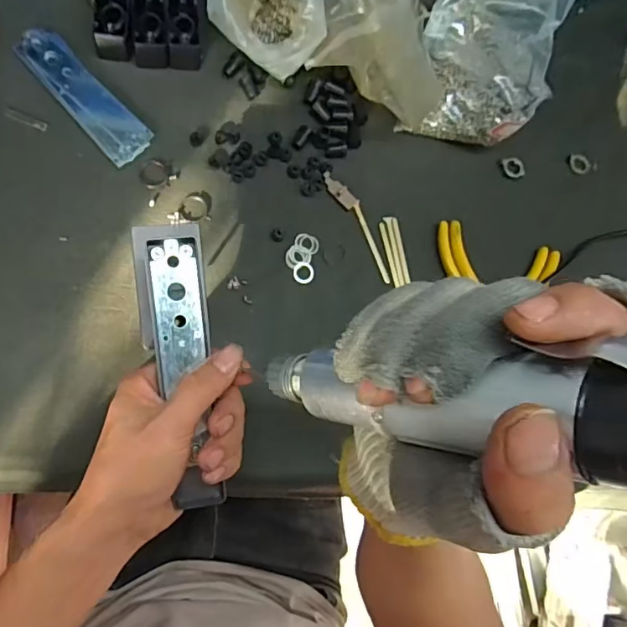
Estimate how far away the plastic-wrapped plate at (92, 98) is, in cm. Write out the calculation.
Edges: (22, 34), (139, 155)
Physical size ≈ 14.8 cm
Apparent size = √((139 - 22)² + (155 - 34)²) = 168 px
Focal length ≈ 520 px
Depth = focal length × physical size / apparent size = 520 × 14.8 / 168 = 45.8 cm
